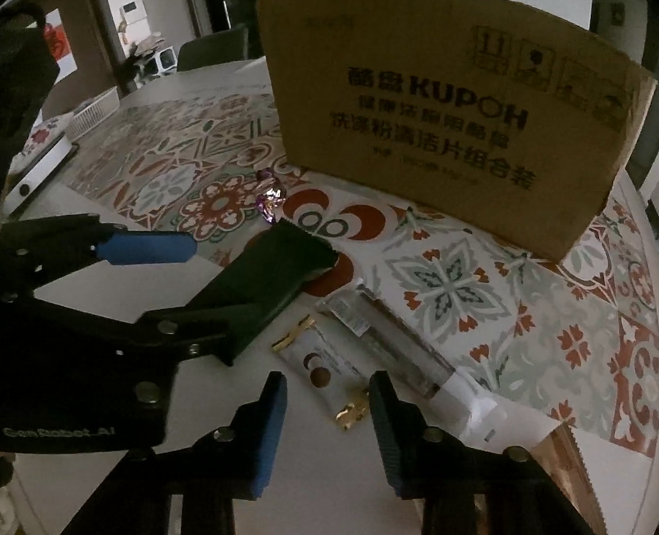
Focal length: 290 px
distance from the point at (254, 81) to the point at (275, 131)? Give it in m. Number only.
0.279
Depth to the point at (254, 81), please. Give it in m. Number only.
0.467
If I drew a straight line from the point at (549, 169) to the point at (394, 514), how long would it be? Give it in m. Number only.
0.186
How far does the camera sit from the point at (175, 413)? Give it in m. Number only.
0.127
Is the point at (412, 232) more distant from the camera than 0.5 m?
no
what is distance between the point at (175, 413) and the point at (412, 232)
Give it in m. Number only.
0.180
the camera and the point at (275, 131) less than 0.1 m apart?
no
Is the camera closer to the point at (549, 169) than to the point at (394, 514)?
no
